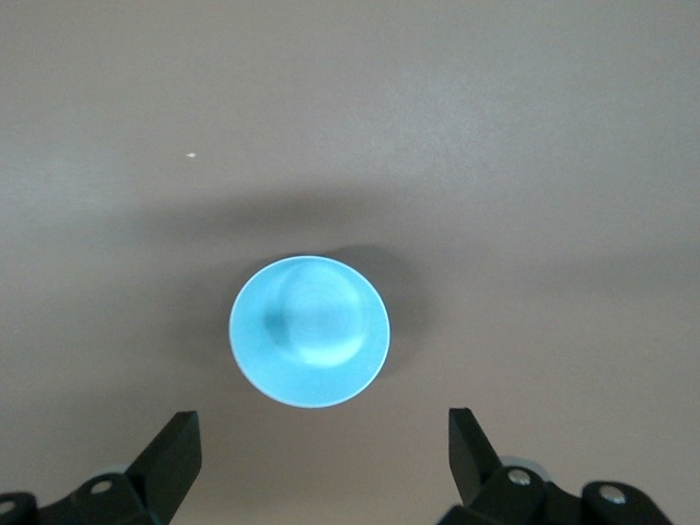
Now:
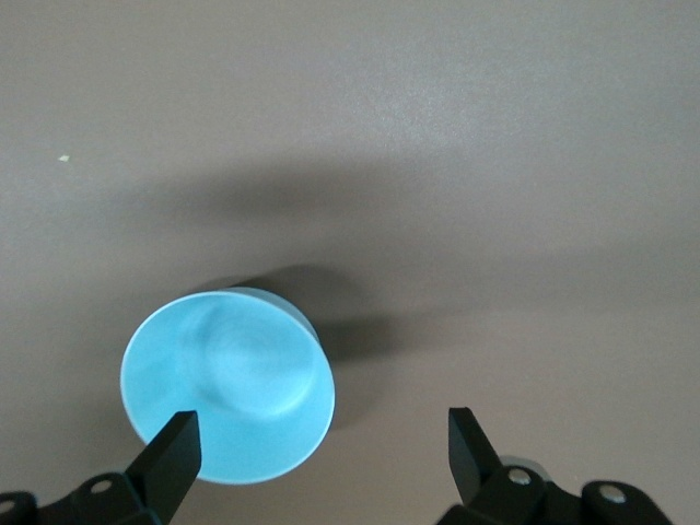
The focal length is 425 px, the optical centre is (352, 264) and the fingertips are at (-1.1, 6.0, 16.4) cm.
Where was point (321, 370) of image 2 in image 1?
[372, 331]
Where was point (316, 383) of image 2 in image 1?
[368, 340]
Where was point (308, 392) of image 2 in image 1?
[361, 347]
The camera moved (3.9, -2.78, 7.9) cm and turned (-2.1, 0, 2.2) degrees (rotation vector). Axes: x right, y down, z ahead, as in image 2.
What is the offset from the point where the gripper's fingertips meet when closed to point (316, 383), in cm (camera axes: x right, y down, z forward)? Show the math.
Match in image 1: (368, 340)
Lens distortion: small
With the camera's turn undone = (368, 340) rotated by (2.1, 0, -2.2) degrees = (370, 323)
Disparity in y = 323 − 383 = -60 px
Pixels from centre = 323 − 264 = 59 px
Depth = (focal length × move down − pixels from centre × move ahead) / disparity = (425 × (-2.78) − 59 × 7.9) / (-60) = (-1181.5 − 466.1) / (-60) = -1647.6 / (-60) = 27.5 cm
Right of the camera = (x − centre x) × depth / focal length = (316 − 352) × 27.5 / 425 = -2.3 cm
Down from the camera = (y − centre y) × depth / focal length = (383 − 264) × 27.5 / 425 = 7.7 cm
Offset = (right, down, depth) − fingertips = (-2.3, 7.7, 27.5) − (-1.1, 6.0, 16.4) = (-1.2, 1.7, 11.1) cm
Between the fingers? no
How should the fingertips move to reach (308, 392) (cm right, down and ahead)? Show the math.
Match in image 1: (361, 347)
Lens distortion: small
With the camera's turn undone = (361, 347) rotated by (2.1, 0, -2.2) degrees = (364, 331)
Disparity in y = 331 − 392 = -61 px
Pixels from centre = 331 − 264 = 67 px
Depth = (focal length × move down − pixels from centre × move ahead) / disparity = (425 × (-2.78) − 67 × 7.9) / (-61) = (-1181.5 − 529.3) / (-61) = -1710.8 / (-61) = 28.0 cm
Right of the camera = (x − centre x) × depth / focal length = (308 − 352) × 28.0 / 425 = -2.9 cm
Down from the camera = (y − centre y) × depth / focal length = (392 − 264) × 28.0 / 425 = 8.4 cm
Offset = (right, down, depth) − fingertips = (-2.9, 8.4, 28.0) − (-1.1, 6.0, 16.4) = (-1.8, 2.4, 11.6) cm
Between the fingers? no
